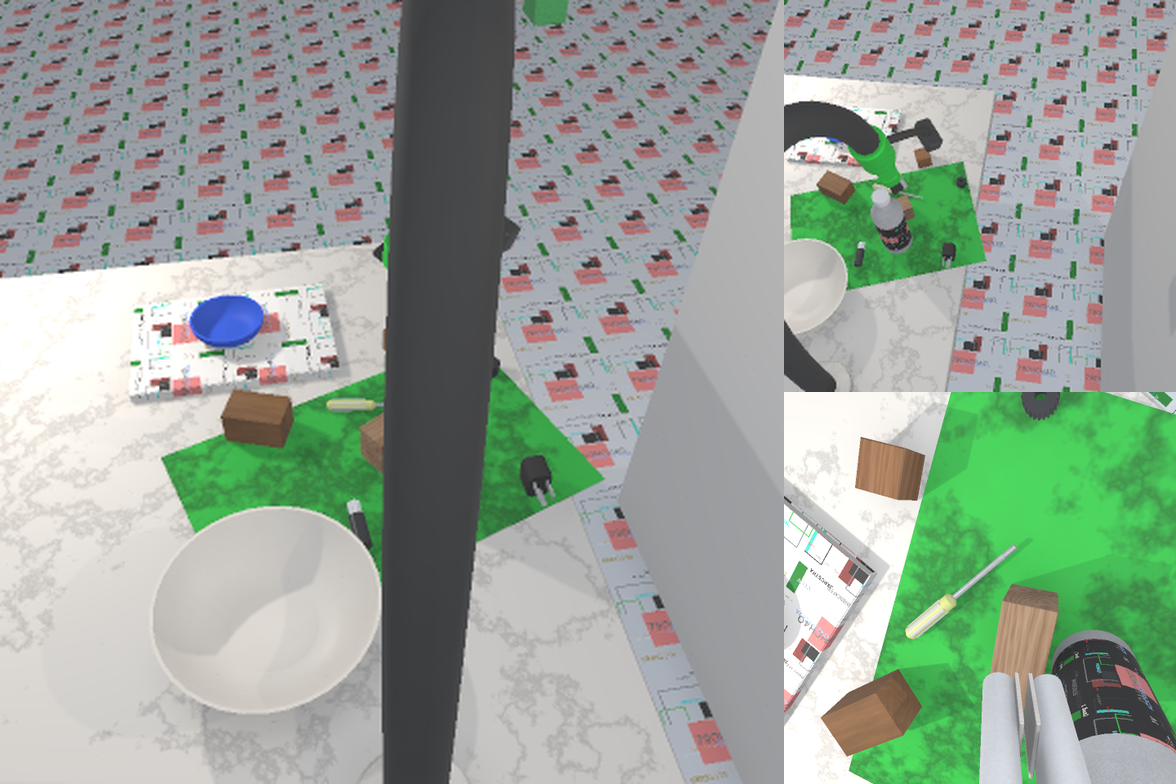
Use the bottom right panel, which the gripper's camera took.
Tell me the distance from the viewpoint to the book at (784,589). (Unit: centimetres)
around 25.5 centimetres

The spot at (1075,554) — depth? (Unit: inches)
around 8.0 inches

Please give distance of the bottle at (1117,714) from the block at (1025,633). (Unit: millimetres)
around 67 millimetres

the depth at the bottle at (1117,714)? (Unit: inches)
around 5.0 inches

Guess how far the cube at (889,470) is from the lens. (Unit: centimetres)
around 18.7 centimetres

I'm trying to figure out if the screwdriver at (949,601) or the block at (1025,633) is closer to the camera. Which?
the block

